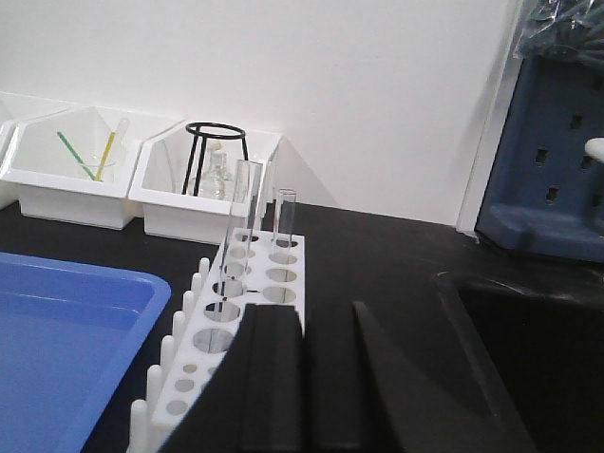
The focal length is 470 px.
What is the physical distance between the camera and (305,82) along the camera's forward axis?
726 millimetres

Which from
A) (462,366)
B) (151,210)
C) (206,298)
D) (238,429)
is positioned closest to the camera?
(238,429)

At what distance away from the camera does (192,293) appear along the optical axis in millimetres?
348

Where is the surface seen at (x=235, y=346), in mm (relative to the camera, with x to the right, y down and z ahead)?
(-13, 24, 94)

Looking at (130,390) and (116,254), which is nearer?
(130,390)

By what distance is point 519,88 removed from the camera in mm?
691

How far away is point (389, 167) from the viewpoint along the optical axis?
76.6 cm

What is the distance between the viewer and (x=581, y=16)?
0.590m

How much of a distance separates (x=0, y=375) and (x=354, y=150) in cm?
56.4

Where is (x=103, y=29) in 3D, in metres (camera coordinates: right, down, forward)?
(-0.304, -0.302, 0.715)

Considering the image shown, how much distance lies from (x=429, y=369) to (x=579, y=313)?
283 mm

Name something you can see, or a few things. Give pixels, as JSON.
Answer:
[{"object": "rack", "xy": [240, 305]}]

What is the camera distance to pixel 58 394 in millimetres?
335

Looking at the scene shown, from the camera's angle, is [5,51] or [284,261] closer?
[284,261]

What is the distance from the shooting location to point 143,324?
1.230 ft

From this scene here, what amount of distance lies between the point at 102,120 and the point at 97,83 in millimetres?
59

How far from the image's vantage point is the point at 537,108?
690mm

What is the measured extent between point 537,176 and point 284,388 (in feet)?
2.462
